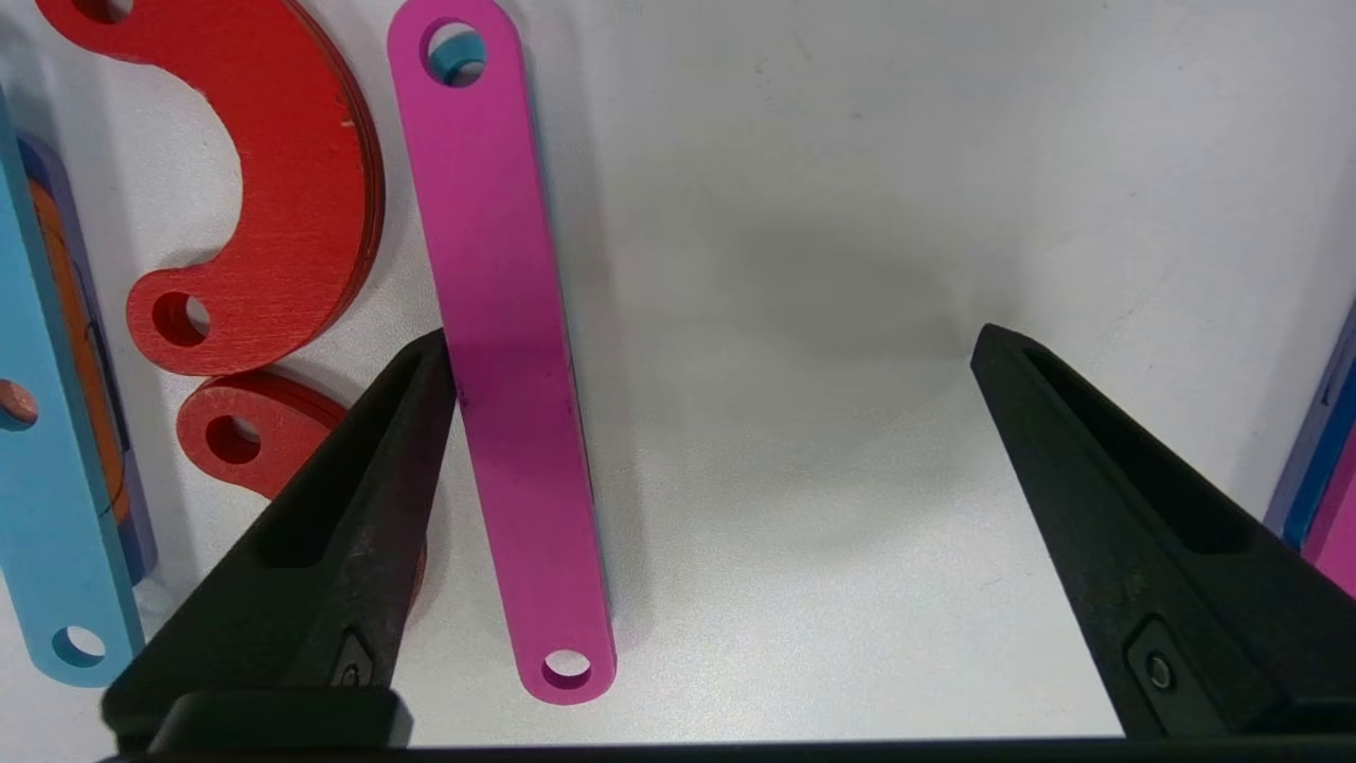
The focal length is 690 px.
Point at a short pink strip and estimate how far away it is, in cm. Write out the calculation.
Position in the image: (509, 361)
Edges: (451, 360), (567, 337)
Size in pixels = √((567 - 451)² + (360 - 337)²) = 118 px
Real size ≈ 2.0 cm
Distance from the camera = focal length × real size / size in pixels = 690 × 2.0 / 118 = 11.7 cm
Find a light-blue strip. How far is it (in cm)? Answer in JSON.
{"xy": [47, 456], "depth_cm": 12.0}
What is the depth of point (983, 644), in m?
0.148
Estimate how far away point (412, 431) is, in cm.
9.7
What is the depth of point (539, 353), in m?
0.117
